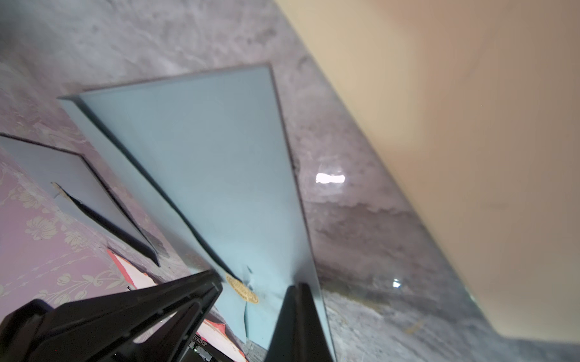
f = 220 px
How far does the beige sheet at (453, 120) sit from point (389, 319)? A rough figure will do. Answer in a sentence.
As the crow flies, point (389, 319) to the beige sheet at (453, 120) is 74 millimeters.

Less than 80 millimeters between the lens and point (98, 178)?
no

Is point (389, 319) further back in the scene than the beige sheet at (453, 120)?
yes

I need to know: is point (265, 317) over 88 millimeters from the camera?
yes

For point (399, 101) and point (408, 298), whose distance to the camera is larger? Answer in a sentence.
Seen from the camera, of point (399, 101) and point (408, 298) the further one is point (408, 298).

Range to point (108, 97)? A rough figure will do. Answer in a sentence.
Measured from the camera, point (108, 97) is 84 millimeters away.

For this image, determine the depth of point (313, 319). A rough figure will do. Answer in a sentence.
From where the picture was taken, point (313, 319) is about 74 millimeters away.

